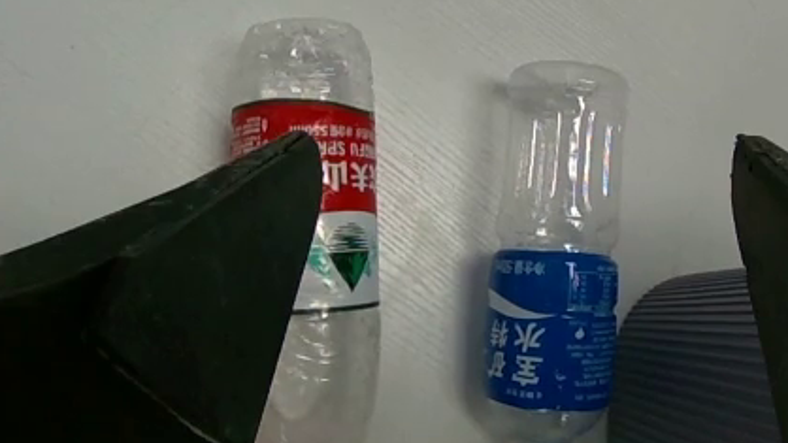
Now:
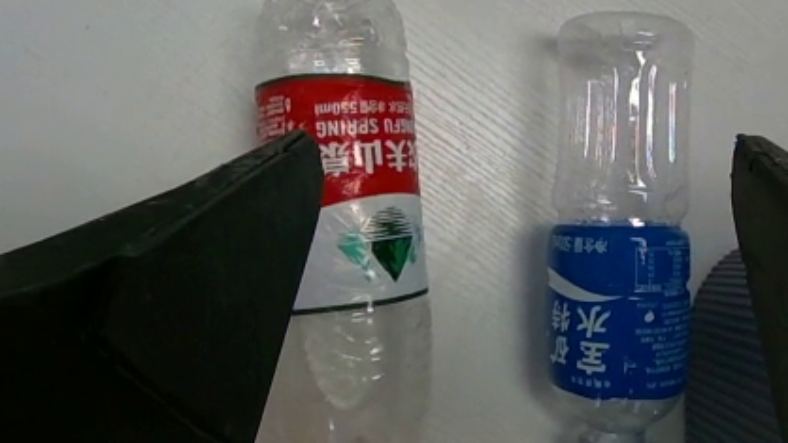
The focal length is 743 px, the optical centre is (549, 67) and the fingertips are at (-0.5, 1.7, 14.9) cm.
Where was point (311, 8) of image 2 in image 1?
[290, 41]
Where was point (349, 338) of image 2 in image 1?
[305, 340]
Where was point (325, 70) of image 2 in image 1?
[300, 96]
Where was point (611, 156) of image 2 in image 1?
[551, 189]
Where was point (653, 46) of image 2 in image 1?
[592, 92]
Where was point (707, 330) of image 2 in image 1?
[633, 353]
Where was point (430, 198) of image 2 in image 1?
[383, 223]
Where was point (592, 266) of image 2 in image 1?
[531, 287]
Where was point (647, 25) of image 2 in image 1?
[588, 74]
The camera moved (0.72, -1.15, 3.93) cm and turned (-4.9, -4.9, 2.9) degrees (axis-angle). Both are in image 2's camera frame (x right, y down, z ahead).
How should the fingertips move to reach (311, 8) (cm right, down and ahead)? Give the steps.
Same point in image 1: (290, 41)
Lens distortion: small
Without the rotation = (290, 41) rotated by (4.9, 4.9, -2.9) degrees = (356, -10)
Disparity in x = 356 − 311 = 45 px
Pixels from centre = 356 − 549 = -193 px
Depth = (focal length × move right − pixels from centre × move ahead) ÷ disparity = (743 × 0.72 − (-193) × 3.93) ÷ 45 = (534.96 − (-758.49)) ÷ 45 = 1293.45 ÷ 45 = 28.7 cm
Right of the camera = (x − centre x) × depth ÷ focal length = (311 − 549) × 28.7 ÷ 743 = -9.2 cm
Down from the camera = (y − centre y) × depth ÷ focal length = (8 − 67) × 28.7 ÷ 743 = -2.3 cm
From the fingertips = (right, down, depth) − fingertips = (-9.2, -2.3, 28.7) − (-0.5, 1.7, 14.9) = (-8.7, -4.0, 13.8) cm
If I closed now, would that point be between the fingertips? no
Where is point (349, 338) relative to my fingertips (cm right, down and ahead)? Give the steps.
Same point in image 1: (305, 340)
Lens distortion: small
Without the rotation = (305, 340) rotated by (4.9, 4.9, -2.9) degrees = (391, 274)
Disparity in y = 274 − 338 = -64 px
Pixels from centre = 274 − 67 = 207 px
Depth = (focal length × move down − pixels from centre × move ahead) ÷ disparity = (743 × (-1.15) − 207 × 3.93) ÷ (-64) = (-854.45 − 813.51) ÷ (-64) = -1667.96 ÷ (-64) = 26.1 cm
Right of the camera = (x − centre x) × depth ÷ focal length = (349 − 549) × 26.1 ÷ 743 = -7.0 cm
Down from the camera = (y − centre y) × depth ÷ focal length = (338 − 67) × 26.1 ÷ 743 = 9.5 cm
From the fingertips = (right, down, depth) − fingertips = (-7.0, 9.5, 26.1) − (-0.5, 1.7, 14.9) = (-6.5, 7.8, 11.2) cm
If I closed now, would that point be between the fingertips? no
